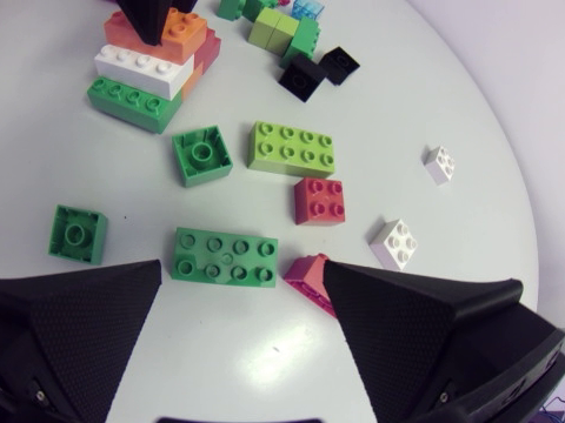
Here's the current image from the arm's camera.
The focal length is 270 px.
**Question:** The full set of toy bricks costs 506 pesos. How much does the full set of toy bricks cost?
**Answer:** The full set of toy bricks costs 506 pesos.

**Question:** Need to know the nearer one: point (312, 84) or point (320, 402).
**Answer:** point (320, 402)

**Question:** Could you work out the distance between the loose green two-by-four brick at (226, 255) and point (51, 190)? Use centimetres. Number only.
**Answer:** 13.3

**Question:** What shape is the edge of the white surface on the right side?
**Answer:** Curved, like a circle

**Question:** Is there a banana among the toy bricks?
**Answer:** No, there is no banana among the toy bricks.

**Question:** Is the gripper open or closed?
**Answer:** It is open

